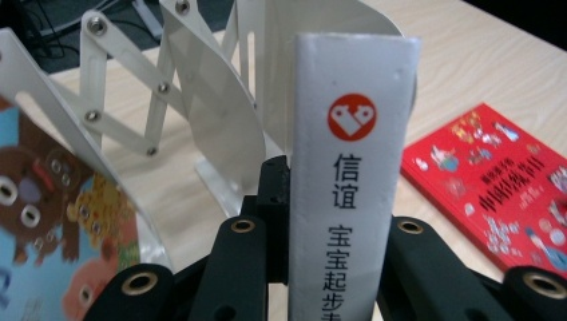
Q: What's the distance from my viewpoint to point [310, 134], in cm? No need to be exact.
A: 5 centimeters
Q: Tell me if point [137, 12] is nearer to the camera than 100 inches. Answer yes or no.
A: yes
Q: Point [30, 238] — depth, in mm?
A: 132 millimeters
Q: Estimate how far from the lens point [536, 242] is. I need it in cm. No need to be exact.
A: 25 centimeters
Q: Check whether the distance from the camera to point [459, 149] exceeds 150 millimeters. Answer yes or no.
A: yes
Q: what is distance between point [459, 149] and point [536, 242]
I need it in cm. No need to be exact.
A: 11 centimeters
